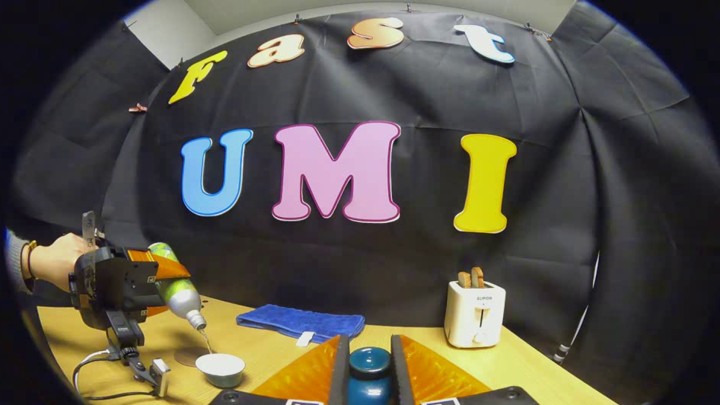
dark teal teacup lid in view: yes
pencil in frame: no
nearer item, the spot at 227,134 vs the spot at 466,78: the spot at 466,78
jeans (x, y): can't see any jeans
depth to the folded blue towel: 62 centimeters
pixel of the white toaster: 475,313
